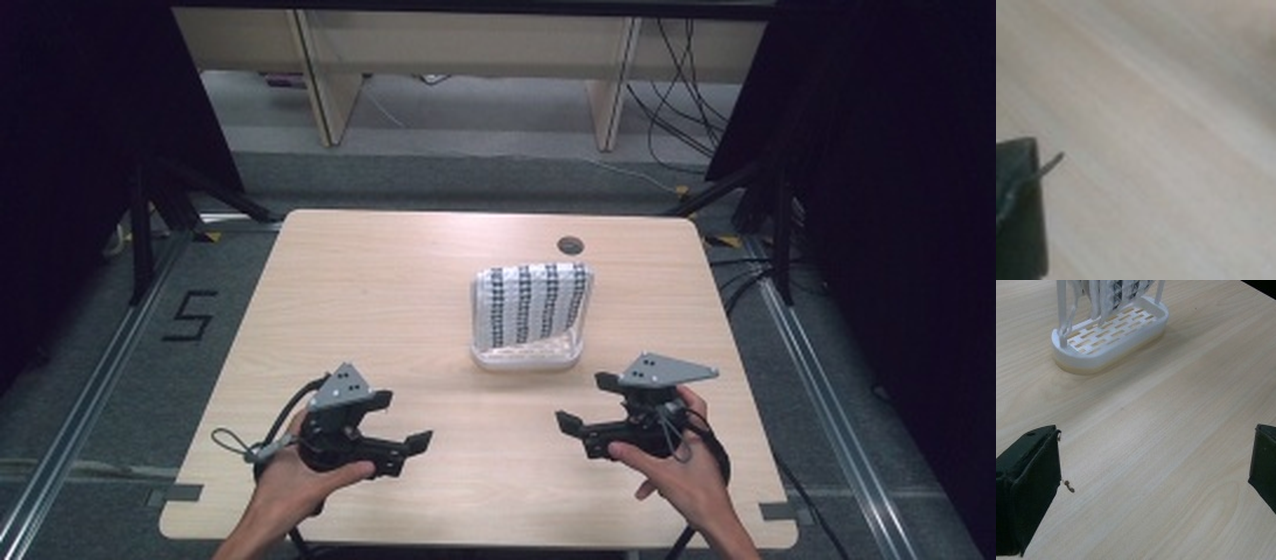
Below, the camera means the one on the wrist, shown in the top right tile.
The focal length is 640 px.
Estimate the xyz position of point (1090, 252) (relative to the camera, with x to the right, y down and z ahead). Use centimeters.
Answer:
(-1.7, 4.4, 25.5)

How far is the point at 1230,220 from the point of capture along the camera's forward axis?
0.247 metres

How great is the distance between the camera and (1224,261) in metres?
0.237

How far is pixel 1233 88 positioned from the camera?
289 mm

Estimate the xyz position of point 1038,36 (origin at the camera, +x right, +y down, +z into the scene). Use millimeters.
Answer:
(-50, -55, 347)

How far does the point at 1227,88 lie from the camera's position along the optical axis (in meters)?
0.290

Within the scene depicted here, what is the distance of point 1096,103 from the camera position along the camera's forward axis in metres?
0.304

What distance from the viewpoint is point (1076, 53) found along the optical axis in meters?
0.331

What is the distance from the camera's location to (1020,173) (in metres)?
0.090

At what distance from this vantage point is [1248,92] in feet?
0.939

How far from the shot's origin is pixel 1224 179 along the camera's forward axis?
0.851ft

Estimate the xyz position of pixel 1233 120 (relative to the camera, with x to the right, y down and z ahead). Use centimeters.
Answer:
(4.4, -0.8, 27.8)
